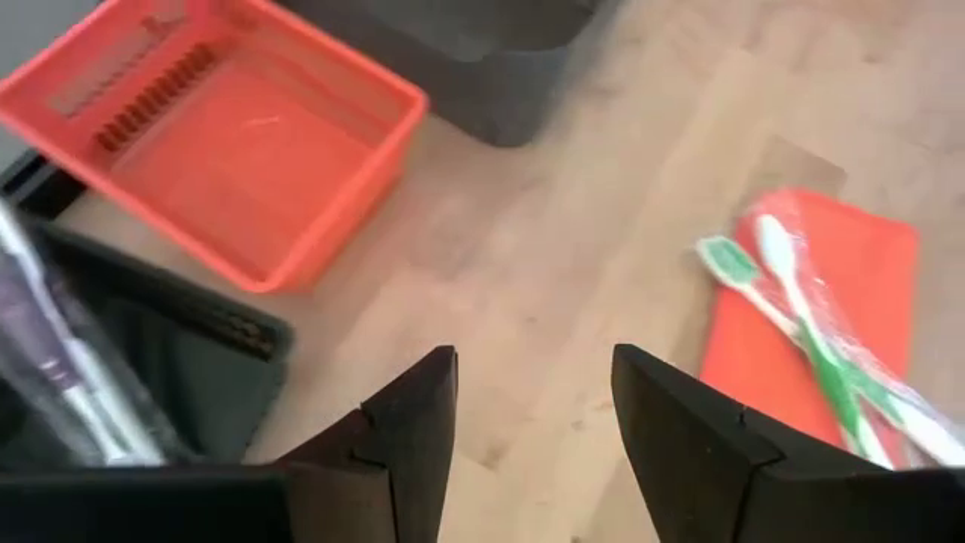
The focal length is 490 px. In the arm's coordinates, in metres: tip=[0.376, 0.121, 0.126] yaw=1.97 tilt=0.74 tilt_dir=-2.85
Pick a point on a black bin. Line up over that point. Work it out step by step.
Black bin: at (136, 376)
Where the gripper would land: (484, 419)
Gap right in the image: about -0.145 m
Gap up in the image: about 0.013 m
Image right, in the arm's axes = (cos(yaw), sin(yaw)) = (cos(1.97), sin(1.97)) = (-0.389, 0.921)
Image up, in the arm's axes = (-sin(yaw), cos(yaw)) = (-0.921, -0.389)
Move = gap right * image right + gap up * image up = -0.145 * (-0.389, 0.921) + 0.013 * (-0.921, -0.389) = (0.044, -0.139) m
New position = tip + move = (0.376, 0.121) + (0.044, -0.139) = (0.420, -0.018) m
Length of the move = sqrt(0.044^2 + (-0.139)^2) = 0.146 m
Lined up to begin with (within 0.02 m)? 0.146 >= 0.02, so no
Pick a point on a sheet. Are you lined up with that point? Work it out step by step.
Sheet: at (845, 258)
Where the gripper would land: (484, 419)
Gap right in the image: about 0.197 m
Gap up in the image: about 0.084 m
Image right, in the arm's axes = (cos(yaw), sin(yaw)) = (cos(1.97), sin(1.97)) = (-0.389, 0.921)
Image up, in the arm's axes = (-sin(yaw), cos(yaw)) = (-0.921, -0.389)
Move = gap right * image right + gap up * image up = 0.197 * (-0.389, 0.921) + 0.084 * (-0.921, -0.389) = (-0.154, 0.149) m
New position = tip + move = (0.376, 0.121) + (-0.154, 0.149) = (0.222, 0.270) m
Length of the move = sqrt((-0.154)^2 + 0.149^2) = 0.214 m
Lined up (within 0.02 m)? 0.214 >= 0.02, so no
